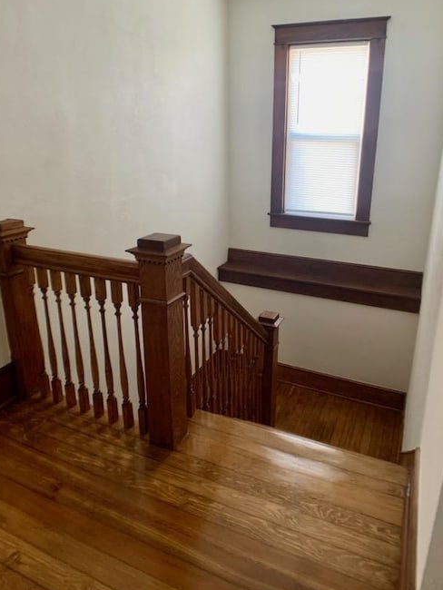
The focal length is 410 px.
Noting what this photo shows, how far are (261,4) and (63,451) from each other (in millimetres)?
3621

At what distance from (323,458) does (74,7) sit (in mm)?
2476

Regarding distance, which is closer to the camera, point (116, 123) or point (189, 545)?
point (189, 545)

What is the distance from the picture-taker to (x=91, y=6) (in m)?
2.10

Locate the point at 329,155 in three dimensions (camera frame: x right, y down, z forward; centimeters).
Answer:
(96, -124, 350)

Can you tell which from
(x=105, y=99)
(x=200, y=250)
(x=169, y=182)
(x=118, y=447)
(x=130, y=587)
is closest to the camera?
(x=130, y=587)

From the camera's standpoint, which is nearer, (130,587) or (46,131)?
(130,587)

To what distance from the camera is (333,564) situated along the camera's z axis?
1.36 metres

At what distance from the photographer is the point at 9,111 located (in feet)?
5.92

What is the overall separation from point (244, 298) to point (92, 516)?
2693 millimetres

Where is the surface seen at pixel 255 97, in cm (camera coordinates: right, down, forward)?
(31, -181, 359)

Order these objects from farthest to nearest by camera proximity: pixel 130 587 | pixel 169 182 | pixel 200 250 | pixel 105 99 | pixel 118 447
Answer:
pixel 200 250 > pixel 169 182 > pixel 105 99 > pixel 118 447 > pixel 130 587

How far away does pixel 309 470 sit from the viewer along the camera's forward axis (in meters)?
1.73

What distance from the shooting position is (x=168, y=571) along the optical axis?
1365mm

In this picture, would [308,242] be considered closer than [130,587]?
No

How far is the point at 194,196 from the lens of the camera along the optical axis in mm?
3409

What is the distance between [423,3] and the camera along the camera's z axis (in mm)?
2819

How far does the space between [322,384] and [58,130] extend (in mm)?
3086

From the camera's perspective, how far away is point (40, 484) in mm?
1672

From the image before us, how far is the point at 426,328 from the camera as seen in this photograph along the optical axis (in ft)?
7.44

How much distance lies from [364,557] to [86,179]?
2.13 meters

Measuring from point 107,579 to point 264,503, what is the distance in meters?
0.57

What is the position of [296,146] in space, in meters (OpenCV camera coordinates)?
(0.68, -1.36, 3.60)
